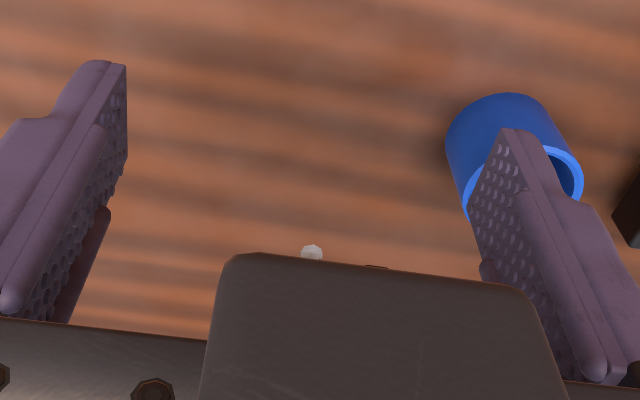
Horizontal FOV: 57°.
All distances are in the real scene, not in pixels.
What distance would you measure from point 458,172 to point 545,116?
0.036 m

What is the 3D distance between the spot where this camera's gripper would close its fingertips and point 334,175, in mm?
79

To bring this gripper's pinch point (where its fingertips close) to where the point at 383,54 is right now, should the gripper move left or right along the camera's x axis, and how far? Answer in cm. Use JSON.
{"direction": "right", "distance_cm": 2.4}

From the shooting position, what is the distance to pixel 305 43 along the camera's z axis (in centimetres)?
20.1

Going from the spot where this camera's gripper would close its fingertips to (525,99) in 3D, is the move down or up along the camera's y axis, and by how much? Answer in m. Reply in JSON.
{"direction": "up", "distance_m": 0.020}

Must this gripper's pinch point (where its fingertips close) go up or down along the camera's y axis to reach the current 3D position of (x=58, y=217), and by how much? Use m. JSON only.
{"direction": "down", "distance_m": 0.018}

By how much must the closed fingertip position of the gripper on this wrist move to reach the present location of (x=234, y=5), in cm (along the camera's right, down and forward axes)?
(-2.5, -4.7, 3.5)

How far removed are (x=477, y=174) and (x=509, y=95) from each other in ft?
0.124

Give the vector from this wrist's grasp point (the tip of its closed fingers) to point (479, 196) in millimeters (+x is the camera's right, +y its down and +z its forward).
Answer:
(46, 15, 5)

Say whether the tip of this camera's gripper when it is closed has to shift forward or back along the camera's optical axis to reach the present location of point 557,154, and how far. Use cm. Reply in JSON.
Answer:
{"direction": "forward", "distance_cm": 3.0}

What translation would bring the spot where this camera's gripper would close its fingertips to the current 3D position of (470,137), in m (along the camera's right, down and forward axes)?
(0.054, -0.006, 0.047)

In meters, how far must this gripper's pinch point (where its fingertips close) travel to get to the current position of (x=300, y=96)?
0.060

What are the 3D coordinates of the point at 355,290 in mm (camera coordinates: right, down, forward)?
(3, 8, 55)

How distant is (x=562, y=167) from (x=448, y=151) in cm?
4.0

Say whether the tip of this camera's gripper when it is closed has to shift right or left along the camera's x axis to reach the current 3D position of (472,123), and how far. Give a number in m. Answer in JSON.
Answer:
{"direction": "right", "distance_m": 0.056}

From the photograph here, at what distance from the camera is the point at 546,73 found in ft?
0.685

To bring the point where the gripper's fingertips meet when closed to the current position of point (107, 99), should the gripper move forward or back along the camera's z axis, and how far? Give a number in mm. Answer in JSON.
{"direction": "back", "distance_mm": 27}

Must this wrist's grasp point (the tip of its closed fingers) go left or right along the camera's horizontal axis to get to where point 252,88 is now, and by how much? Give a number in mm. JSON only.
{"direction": "left", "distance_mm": 22}

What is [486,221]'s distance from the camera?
6.03 inches

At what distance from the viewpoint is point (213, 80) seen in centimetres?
20.9
